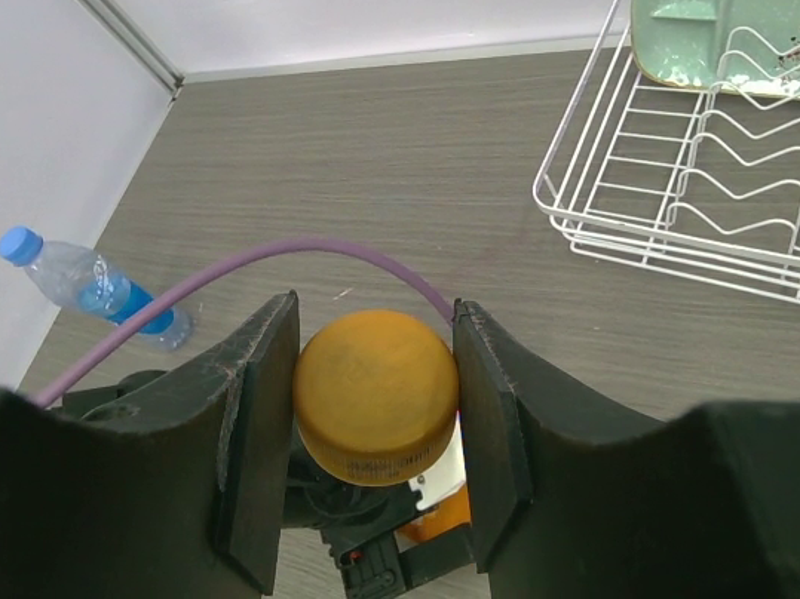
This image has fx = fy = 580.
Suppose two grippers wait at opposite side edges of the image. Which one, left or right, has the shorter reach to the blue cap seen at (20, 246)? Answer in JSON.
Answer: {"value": "left"}
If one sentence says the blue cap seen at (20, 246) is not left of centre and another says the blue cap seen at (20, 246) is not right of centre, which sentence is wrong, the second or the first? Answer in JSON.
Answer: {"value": "the first"}
